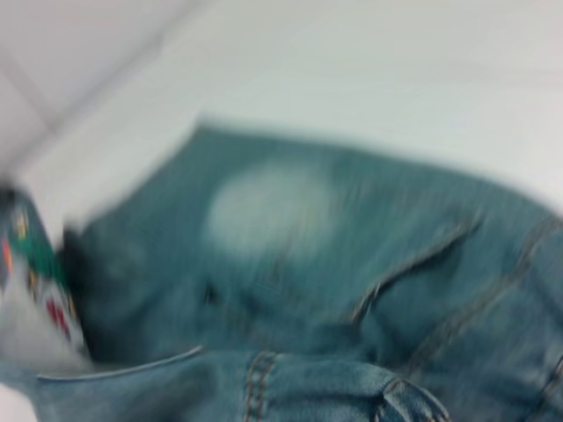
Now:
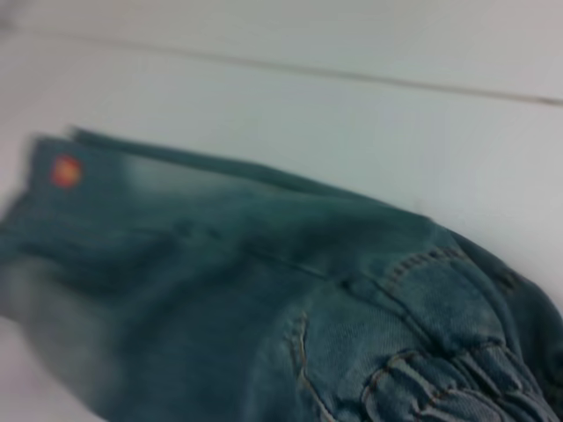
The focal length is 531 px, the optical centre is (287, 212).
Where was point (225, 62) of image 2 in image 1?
[319, 65]
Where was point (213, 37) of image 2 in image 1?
[310, 48]
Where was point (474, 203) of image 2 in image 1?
[527, 157]
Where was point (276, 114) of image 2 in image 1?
[359, 100]
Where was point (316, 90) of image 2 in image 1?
[395, 81]
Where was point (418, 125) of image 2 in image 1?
[483, 102]
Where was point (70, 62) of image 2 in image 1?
[189, 73]
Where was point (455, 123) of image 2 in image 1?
[517, 99]
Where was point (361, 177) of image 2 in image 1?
[428, 142]
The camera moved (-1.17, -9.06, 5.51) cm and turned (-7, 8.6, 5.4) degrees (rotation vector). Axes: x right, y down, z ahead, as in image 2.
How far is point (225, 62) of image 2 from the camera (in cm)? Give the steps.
In image 1: (319, 65)
Lens distortion: small
Corrected for the turn = (319, 65) rotated by (7, -8.6, -5.4) degrees = (221, -7)
Shift in y = -7 - 62 = -69 px
Pixels from centre = -7 - 212 = -219 px
Depth = (focal length * move down - pixels from centre * move ahead) / shift = (531 * (-9.06) - (-219) * 5.51) / (-69) = (-4810.86 - (-1206.69)) / (-69) = -3604.17 / (-69) = 52.2 cm
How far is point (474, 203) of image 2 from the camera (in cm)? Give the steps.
In image 1: (527, 157)
Lens distortion: small
Corrected for the turn = (527, 157) rotated by (7, -8.6, -5.4) degrees = (432, 77)
Shift in y = 77 - 203 = -126 px
Pixels from centre = 77 - 212 = -135 px
Depth = (focal length * move down - pixels from centre * move ahead) / shift = (531 * (-9.06) - (-135) * 5.51) / (-126) = (-4810.86 - (-743.85)) / (-126) = -4067.01 / (-126) = 32.3 cm
